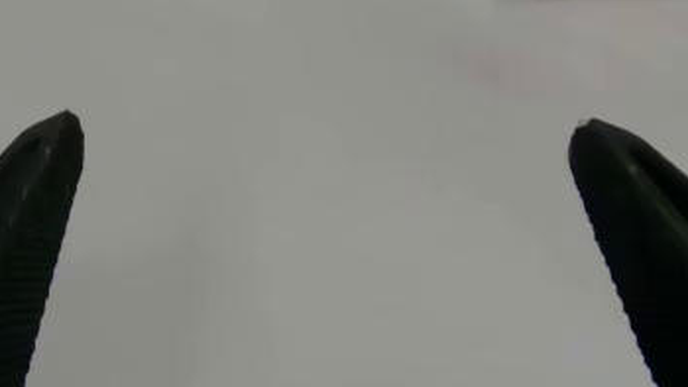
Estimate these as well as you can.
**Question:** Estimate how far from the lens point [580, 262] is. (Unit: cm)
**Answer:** About 29.8 cm.

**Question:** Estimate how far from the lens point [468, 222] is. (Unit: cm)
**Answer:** About 31.0 cm.

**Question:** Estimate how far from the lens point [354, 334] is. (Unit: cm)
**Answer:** About 26.5 cm.

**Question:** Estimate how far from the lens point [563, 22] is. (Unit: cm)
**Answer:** About 43.5 cm.

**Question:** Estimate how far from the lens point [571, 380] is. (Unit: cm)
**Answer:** About 25.8 cm.

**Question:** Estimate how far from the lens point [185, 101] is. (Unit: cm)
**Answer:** About 36.1 cm.

